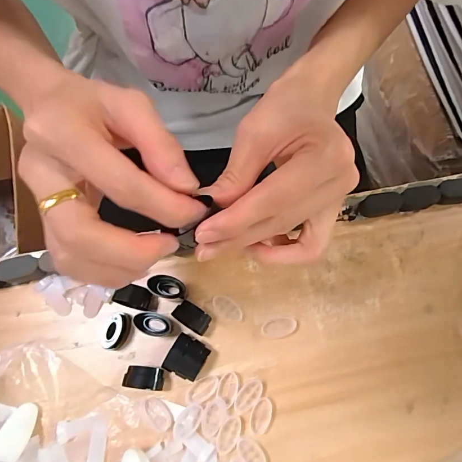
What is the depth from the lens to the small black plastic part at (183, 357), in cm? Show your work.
Edges: (196, 338), (177, 375)
Actual size parallel to the image plane ~ 3.8 cm
Size in the image = sqrt((196 - 177)**2 + (375 - 338)**2) = 42 px
Focal length ~ 340 px
Distance from the camera = focal length * actual size / size in the image = 340 * 3.8 / 42 = 30.8 cm
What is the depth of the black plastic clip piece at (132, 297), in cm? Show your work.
Edges: (114, 291), (158, 303)
Actual size parallel to the image plane ~ 4.2 cm
Size in the image = sqrt((158 - 114)**2 + (303 - 291)**2) = 46 px
Distance from the camera = focal length * actual size / size in the image = 340 * 4.2 / 46 = 31.0 cm
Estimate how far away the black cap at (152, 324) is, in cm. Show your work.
Edges: (133, 319), (172, 329)
Actual size parallel to the image plane ~ 3.7 cm
Size in the image = sqrt((172 - 133)**2 + (329 - 319)**2) = 40 px
Distance from the camera = focal length * actual size / size in the image = 340 * 3.7 / 40 = 31.4 cm
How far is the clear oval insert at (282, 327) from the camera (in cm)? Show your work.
Edges: (261, 332), (298, 324)
Actual size parallel to the image plane ~ 3.5 cm
Size in the image = sqrt((298 - 261)**2 + (332 - 324)**2) = 38 px
Distance from the camera = focal length * actual size / size in the image = 340 * 3.5 / 38 = 31.3 cm
